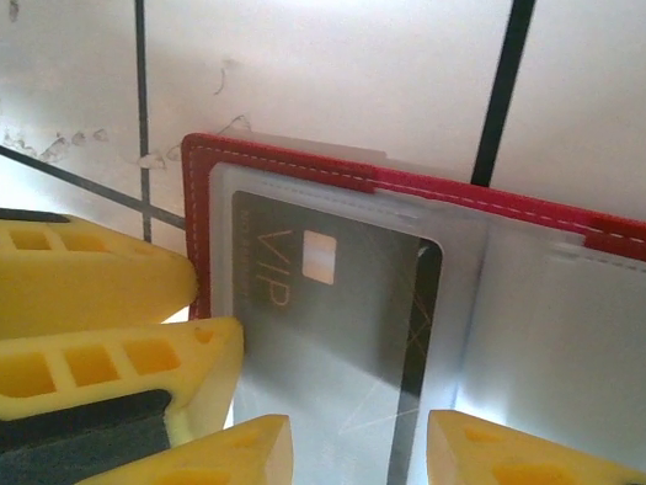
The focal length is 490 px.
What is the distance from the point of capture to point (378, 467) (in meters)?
0.112

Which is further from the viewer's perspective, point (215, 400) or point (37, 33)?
point (37, 33)

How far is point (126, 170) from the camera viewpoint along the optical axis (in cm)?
15.5

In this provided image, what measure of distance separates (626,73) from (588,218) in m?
0.024

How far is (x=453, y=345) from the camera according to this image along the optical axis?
9.6cm

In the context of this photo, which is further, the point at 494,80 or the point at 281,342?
the point at 281,342

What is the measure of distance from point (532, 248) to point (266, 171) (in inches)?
2.43

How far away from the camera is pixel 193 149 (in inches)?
5.10

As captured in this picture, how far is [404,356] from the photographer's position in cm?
10.2

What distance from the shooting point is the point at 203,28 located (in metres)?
0.123

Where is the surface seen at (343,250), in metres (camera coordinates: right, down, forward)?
(0.005, 0.002, 0.104)

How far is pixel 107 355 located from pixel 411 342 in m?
0.061

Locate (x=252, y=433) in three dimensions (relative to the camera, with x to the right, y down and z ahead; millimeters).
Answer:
(-12, 32, 80)

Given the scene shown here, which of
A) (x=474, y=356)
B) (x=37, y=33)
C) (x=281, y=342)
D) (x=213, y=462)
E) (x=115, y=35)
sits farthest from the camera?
(x=37, y=33)

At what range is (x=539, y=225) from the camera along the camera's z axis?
0.284ft

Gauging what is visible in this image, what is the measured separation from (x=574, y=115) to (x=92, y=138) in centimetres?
14.1

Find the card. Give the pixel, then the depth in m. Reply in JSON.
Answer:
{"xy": [324, 316], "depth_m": 0.111}

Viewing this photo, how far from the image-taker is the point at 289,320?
0.118 m
